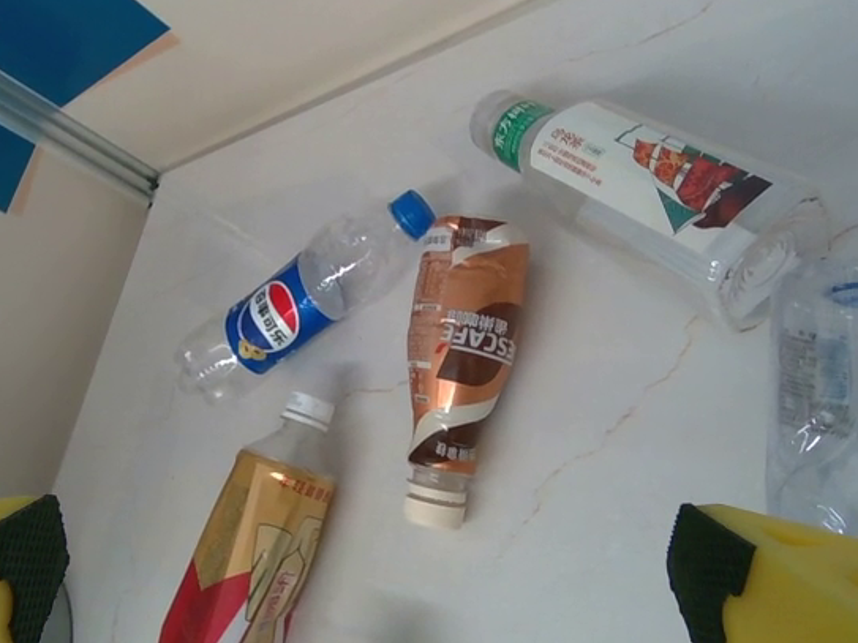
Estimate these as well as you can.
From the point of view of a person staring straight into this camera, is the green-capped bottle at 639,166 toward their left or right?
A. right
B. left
B
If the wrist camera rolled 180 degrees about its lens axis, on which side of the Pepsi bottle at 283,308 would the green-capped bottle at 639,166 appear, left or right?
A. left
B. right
A
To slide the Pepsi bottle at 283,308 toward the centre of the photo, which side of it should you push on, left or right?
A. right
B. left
B
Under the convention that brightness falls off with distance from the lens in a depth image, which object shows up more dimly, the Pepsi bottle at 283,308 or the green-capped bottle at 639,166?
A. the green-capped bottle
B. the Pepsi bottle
B
